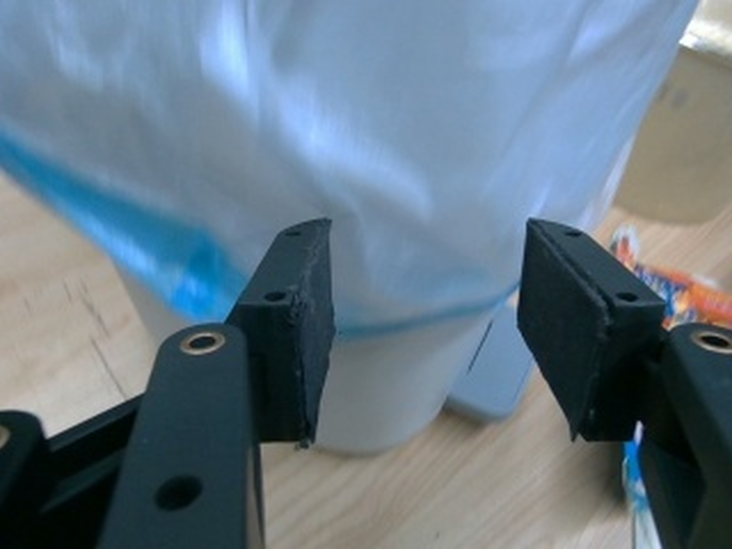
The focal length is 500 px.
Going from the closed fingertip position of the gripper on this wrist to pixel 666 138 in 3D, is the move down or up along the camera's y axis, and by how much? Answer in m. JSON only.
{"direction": "up", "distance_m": 0.091}

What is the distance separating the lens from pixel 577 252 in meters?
0.091

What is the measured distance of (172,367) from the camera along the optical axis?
0.227 ft

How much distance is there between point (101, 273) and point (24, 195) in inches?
4.04

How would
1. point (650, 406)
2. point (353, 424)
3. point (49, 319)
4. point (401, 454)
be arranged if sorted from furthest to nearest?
point (49, 319)
point (401, 454)
point (353, 424)
point (650, 406)

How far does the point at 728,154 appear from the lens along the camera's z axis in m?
0.326

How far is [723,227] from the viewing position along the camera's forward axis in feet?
1.254

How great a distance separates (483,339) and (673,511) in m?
0.194

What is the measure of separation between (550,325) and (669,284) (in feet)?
0.839

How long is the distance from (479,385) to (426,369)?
6.7cm

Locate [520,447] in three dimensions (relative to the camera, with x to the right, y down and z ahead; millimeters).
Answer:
(80, 89, 251)

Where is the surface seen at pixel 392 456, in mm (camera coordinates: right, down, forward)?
(13, 90, 245)

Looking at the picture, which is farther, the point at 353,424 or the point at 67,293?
the point at 67,293

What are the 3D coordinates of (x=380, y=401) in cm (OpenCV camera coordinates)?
(0.6, 5.0, 19.6)

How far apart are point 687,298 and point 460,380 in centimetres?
16.7

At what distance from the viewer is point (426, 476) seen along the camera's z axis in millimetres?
239

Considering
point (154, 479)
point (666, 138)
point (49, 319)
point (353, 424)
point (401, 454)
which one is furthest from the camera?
point (666, 138)

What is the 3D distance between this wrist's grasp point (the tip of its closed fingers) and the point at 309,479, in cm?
16.8

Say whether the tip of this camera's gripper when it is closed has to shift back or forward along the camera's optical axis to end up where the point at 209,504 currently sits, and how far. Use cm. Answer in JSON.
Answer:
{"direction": "back", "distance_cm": 5.8}

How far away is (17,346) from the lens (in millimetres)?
275

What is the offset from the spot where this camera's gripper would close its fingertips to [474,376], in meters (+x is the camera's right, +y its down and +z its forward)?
(0.043, 0.055, 0.135)

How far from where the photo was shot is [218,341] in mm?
74

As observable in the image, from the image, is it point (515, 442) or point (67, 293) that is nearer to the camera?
point (515, 442)

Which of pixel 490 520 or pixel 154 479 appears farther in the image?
pixel 490 520

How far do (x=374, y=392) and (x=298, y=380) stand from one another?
0.369 feet

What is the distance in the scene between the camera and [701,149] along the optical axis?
0.327 metres

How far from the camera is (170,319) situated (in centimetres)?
23.1
